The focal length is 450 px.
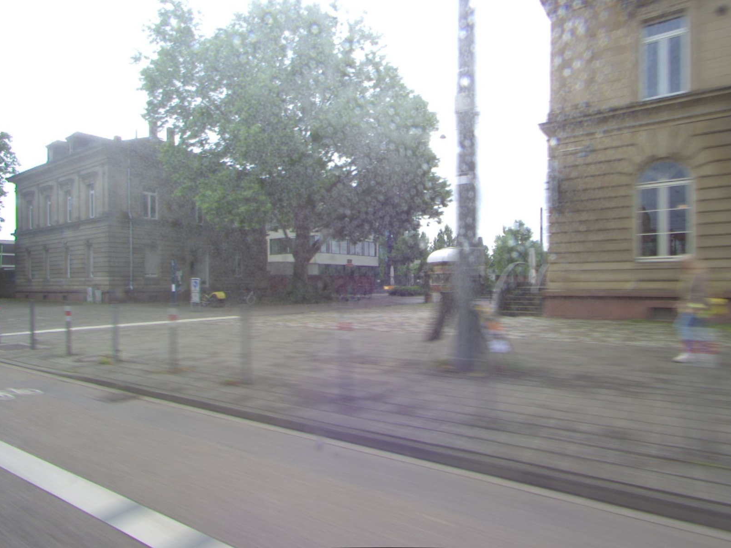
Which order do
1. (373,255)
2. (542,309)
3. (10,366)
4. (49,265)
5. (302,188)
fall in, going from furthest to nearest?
(373,255)
(49,265)
(302,188)
(542,309)
(10,366)

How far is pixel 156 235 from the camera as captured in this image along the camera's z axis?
3204cm

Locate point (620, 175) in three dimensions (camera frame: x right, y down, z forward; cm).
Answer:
(738, -275, 1267)

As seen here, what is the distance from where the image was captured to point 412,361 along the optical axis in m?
7.69

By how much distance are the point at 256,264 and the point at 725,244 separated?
1318 inches

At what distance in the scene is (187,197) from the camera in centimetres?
3409

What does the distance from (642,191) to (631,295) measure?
2.91 meters

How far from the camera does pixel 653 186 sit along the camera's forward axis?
12383mm

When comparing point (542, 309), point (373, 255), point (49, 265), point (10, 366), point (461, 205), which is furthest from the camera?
point (373, 255)

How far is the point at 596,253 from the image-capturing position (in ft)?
42.7

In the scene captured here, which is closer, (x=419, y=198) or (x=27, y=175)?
(x=419, y=198)

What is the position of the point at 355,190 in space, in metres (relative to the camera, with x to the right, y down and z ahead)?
(-0.61, -5.37, 30.11)

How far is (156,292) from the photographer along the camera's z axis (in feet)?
105

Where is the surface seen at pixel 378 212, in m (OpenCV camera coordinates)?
(1.11, -4.87, 37.00)

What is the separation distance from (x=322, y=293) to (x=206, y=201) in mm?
11815

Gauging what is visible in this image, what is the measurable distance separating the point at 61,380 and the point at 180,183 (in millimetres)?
28749

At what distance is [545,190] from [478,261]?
8396mm

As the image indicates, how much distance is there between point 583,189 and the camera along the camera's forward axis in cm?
1326

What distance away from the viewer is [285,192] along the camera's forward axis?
28.0m

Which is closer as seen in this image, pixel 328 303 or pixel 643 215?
pixel 643 215

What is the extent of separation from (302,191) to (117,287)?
13702 mm

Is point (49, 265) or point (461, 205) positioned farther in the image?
point (49, 265)

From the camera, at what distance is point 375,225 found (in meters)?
43.3
